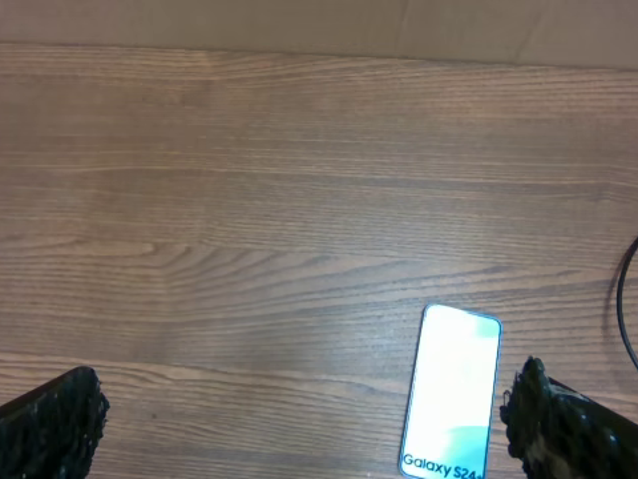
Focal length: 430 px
The point at 568,73 — depth?
a) 1076 millimetres
b) 521 millimetres
Answer:
b) 521 millimetres
Compare the depth of the point at 572,359 and the point at 24,129; which is closer to the camera?
a) the point at 24,129
b) the point at 572,359
Answer:
b) the point at 572,359
What is the distance between the camera and the point at 633,277?
a) 445 millimetres
b) 229 millimetres
Answer:
a) 445 millimetres
Distance, the point at 24,129 to the point at 568,73?
a) 360 millimetres
b) 652 millimetres
c) 199 millimetres
Answer:
b) 652 millimetres
